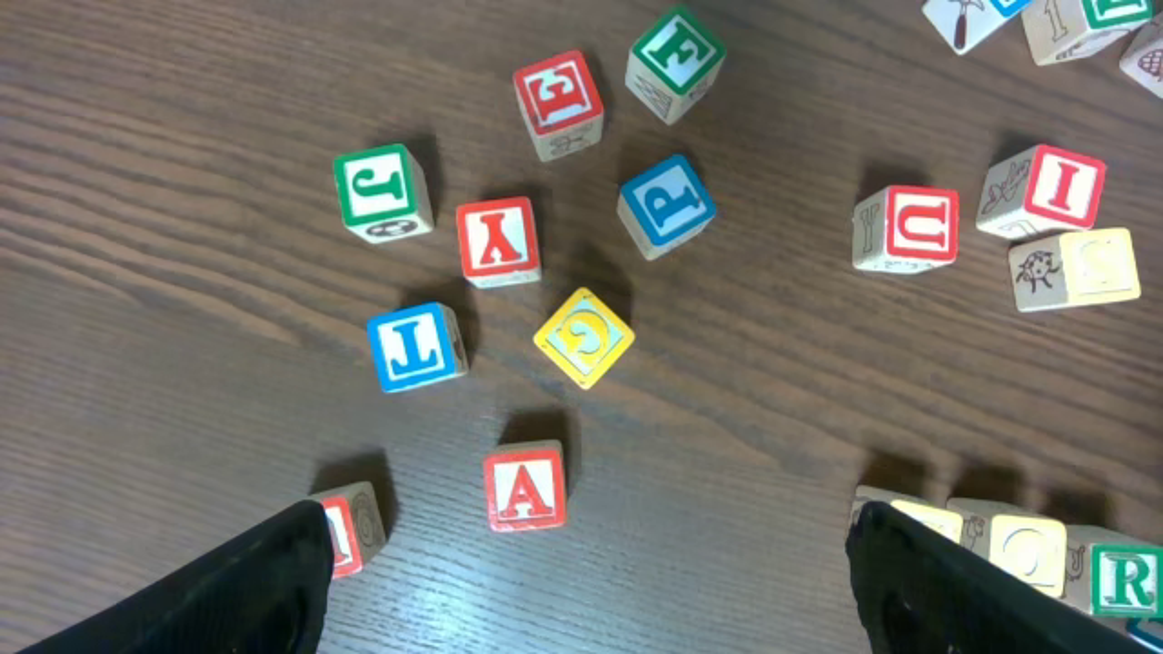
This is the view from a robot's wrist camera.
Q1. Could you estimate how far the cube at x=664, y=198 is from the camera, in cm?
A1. Approximately 23.8 centimeters.

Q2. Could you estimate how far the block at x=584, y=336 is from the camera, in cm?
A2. Approximately 23.3 centimeters.

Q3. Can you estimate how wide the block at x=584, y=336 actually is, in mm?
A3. 30 millimeters, roughly.

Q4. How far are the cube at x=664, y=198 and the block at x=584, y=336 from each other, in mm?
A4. Best guess: 64 millimeters.

